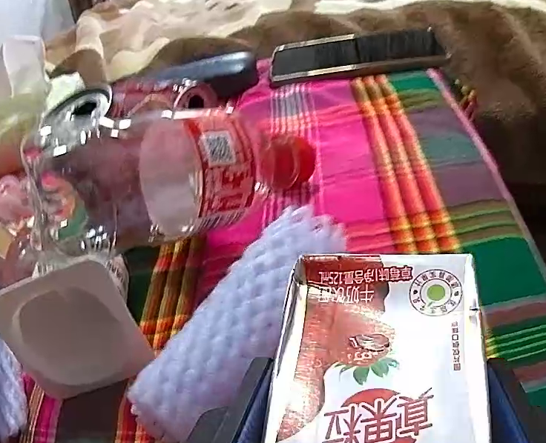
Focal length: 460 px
Find the red milk carton. Give the pixel, then the depth in millimetres.
Answer:
x=379, y=381, 93 mm
Let me know the depth of the point at x=156, y=276. Answer in millimetres.
Answer:
235 mm
